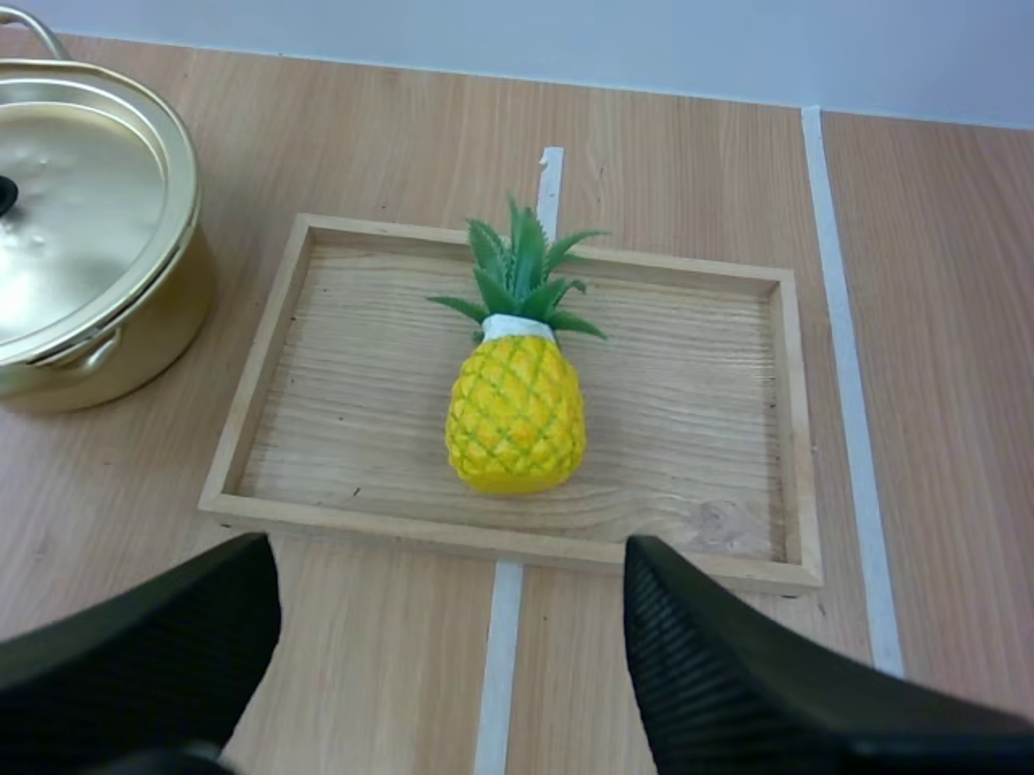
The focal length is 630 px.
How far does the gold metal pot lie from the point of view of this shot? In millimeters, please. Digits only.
257

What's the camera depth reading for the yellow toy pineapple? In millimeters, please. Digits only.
238

